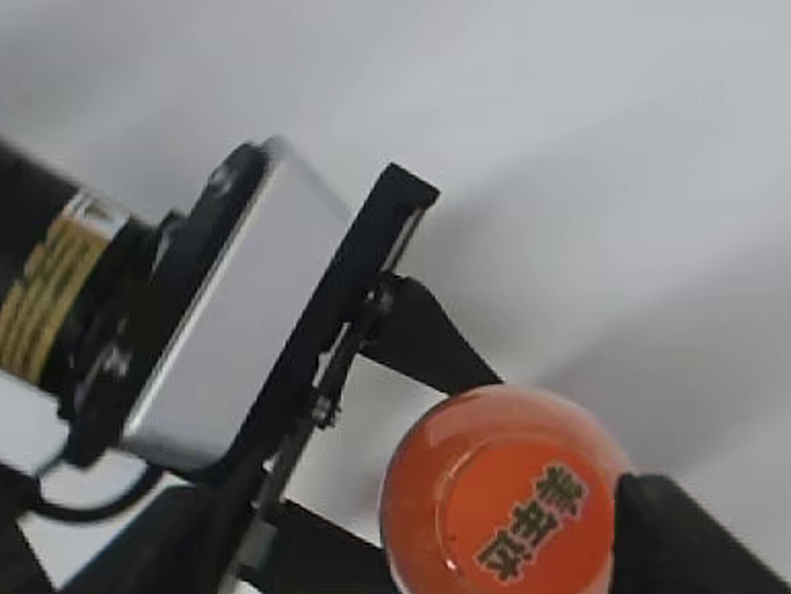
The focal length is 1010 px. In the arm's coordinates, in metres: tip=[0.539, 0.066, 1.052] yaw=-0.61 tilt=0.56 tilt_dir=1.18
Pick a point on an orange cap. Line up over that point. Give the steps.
Orange cap: at (496, 506)
Spot straight below the gripper: (457, 527)
Gap right in the picture ≈ 0.006 m
Gap up in the picture ≈ 0.003 m
Picture right, in the arm's axes = (cos(yaw), sin(yaw)) = (cos(-0.61), sin(-0.61)) = (0.820, -0.573)
Picture up, in the arm's axes = (-sin(yaw), cos(yaw)) = (0.573, 0.820)
Move = gap right × picture right + gap up × picture up = 0.006 × (0.820, -0.573) + 0.003 × (0.573, 0.820) = (0.007, -0.001) m
Target = tip + move = (0.539, 0.066) + (0.007, -0.001) = (0.546, 0.065) m
Length of the move = √(0.007² + (-0.001)²) = 0.007 m
Already lined up (within 0.02 m)? 0.007 < 0.02, so yes
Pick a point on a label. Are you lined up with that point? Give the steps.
Label: at (58, 270)
Spot straight below the gripper: (457, 527)
Gap right in the picture ≈ -0.116 m
Gap up in the picture ≈ 0.064 m
Picture right, in the arm's axes = (cos(yaw), sin(yaw)) = (cos(-0.61), sin(-0.61)) = (0.820, -0.573)
Picture up, in the arm's axes = (-sin(yaw), cos(yaw)) = (0.573, 0.820)
Move = gap right × picture right + gap up × picture up = -0.116 × (0.820, -0.573) + 0.064 × (0.573, 0.820) = (-0.058, 0.119) m
Target = tip + move = (0.539, 0.066) + (-0.058, 0.119) = (0.481, 0.185) m
Length of the move = √((-0.058)² + 0.119²) = 0.132 m
Lined up (within 0.02 m)? 0.132 ≥ 0.02, so no
